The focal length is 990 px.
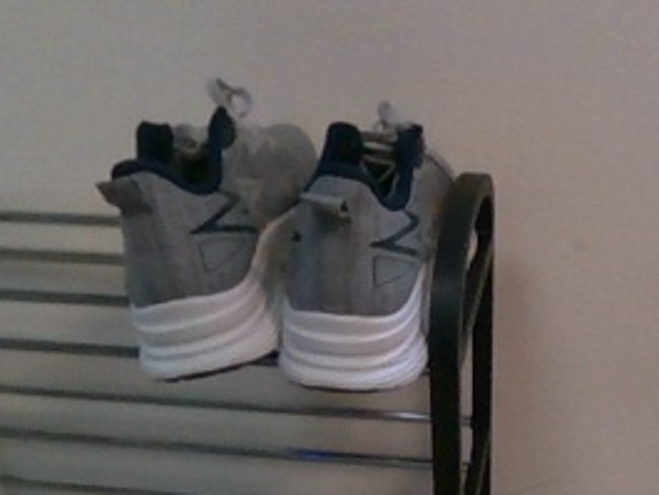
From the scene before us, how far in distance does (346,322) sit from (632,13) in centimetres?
24.5

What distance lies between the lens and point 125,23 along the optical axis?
63.7 cm

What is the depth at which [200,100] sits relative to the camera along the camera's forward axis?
2.117ft

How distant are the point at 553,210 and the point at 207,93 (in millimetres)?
227

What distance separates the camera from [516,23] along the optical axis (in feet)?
1.92

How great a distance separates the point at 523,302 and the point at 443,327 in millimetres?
187

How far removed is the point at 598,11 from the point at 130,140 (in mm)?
302

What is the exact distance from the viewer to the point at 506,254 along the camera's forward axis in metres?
0.65

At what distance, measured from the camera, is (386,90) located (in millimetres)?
617

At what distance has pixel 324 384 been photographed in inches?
20.79

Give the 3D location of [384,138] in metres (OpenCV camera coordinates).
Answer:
(0.030, -0.056, 0.530)

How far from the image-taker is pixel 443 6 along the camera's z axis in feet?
1.93

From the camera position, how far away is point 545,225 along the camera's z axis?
639 mm

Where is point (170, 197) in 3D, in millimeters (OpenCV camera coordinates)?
(-77, -23, 510)

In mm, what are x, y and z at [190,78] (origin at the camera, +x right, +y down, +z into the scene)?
(-83, -101, 641)

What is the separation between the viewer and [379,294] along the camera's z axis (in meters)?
0.51

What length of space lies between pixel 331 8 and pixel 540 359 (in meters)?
0.28

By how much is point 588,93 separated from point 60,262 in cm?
37.6
